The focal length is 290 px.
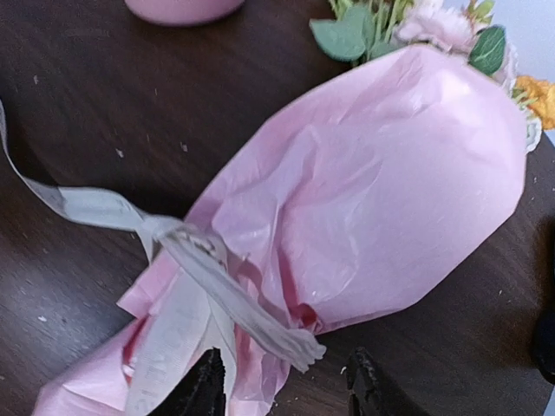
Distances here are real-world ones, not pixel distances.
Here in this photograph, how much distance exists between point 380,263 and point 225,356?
0.084 meters

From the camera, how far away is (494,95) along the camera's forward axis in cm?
13.6

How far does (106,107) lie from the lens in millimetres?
188

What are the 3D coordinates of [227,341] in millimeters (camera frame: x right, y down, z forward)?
(-25, 63, 127)

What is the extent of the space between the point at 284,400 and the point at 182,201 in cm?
15.5

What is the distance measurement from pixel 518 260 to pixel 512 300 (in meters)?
0.047

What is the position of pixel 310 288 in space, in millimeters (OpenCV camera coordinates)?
(13, 36, 127)

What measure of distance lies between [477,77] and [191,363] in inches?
8.63

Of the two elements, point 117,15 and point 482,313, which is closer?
point 117,15

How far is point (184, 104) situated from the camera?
0.669 feet

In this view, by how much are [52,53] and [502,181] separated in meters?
0.354

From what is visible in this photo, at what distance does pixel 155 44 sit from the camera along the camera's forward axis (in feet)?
0.686

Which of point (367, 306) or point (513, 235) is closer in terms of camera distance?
point (367, 306)

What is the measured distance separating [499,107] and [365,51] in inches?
3.86

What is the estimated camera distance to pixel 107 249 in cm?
16.9

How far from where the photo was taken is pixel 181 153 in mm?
195

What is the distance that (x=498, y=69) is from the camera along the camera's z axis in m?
0.160

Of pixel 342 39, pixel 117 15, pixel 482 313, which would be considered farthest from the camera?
pixel 482 313

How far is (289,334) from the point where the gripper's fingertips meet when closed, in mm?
25

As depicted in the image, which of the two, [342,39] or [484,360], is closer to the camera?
[342,39]

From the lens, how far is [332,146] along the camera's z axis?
0.139m

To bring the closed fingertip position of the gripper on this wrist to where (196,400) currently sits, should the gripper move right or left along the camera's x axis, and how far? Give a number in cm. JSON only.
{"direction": "left", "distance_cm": 2.4}

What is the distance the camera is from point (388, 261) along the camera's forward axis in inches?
4.86

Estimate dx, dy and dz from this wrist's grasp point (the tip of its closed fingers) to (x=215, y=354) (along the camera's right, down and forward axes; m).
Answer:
(-0.023, -0.006, -0.006)

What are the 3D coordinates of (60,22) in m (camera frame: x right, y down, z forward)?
(-0.217, -0.181, 0.191)

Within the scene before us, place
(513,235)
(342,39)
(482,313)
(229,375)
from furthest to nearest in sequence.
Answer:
1. (513,235)
2. (482,313)
3. (342,39)
4. (229,375)

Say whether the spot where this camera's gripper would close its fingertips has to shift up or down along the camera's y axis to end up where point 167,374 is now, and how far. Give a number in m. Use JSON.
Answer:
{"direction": "down", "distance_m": 0.025}
